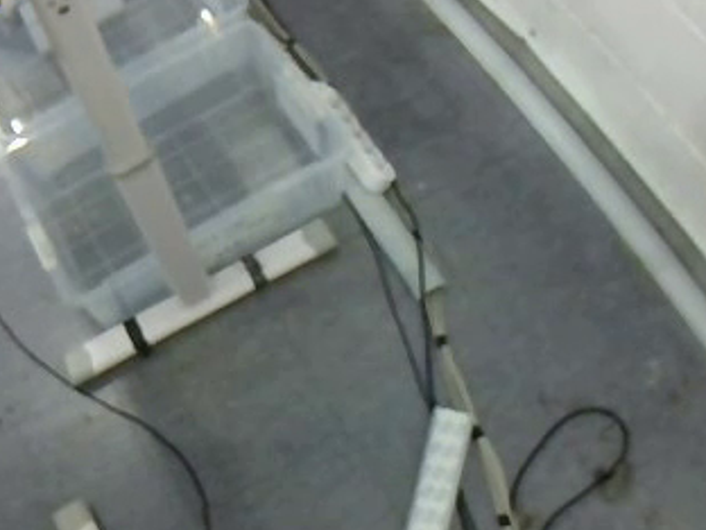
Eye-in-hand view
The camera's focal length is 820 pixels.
Find the distance between the spot at <240, 349> and the camera. No need to be exact. Spell it out. One hundred thirty-four centimetres
Along the viewing direction, how far away is the spot at <66, 189>? No need to be exact. Spell it out. One hundred forty-nine centimetres
Please tell me the depth of the spot at <80, 204> as seen from the camera. No need to be exact. Spell it out. One hundred forty-seven centimetres
How far away does the spot at <179, 300> sit from the point where this was shot? No need to be exact. Spell it out. One hundred thirty-six centimetres
Find the depth of the spot at <612, 440>. No need to be exact. Spell it out. One hundred twenty-three centimetres
